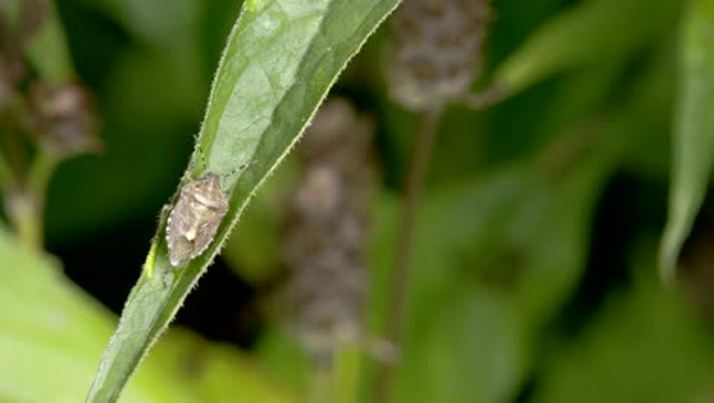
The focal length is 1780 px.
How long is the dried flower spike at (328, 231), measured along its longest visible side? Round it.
I'd put the dried flower spike at (328, 231) at 0.04 m.
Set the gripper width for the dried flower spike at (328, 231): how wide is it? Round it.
About 0.01 m, judging by the image.
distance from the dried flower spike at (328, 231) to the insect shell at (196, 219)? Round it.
About 0.06 m, straight-line.
